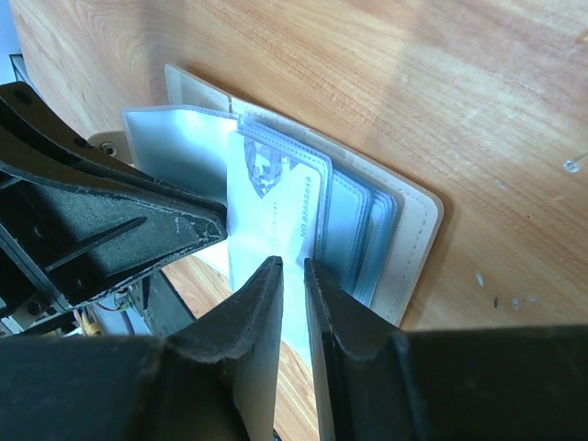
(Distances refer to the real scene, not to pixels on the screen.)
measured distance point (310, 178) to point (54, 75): 39.0 centimeters
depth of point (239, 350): 6.2 centimeters
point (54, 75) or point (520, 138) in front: Point (520, 138)
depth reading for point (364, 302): 14.2 centimeters
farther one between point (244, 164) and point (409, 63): Point (244, 164)
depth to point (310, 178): 13.6 centimeters
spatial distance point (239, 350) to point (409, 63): 8.7 centimeters
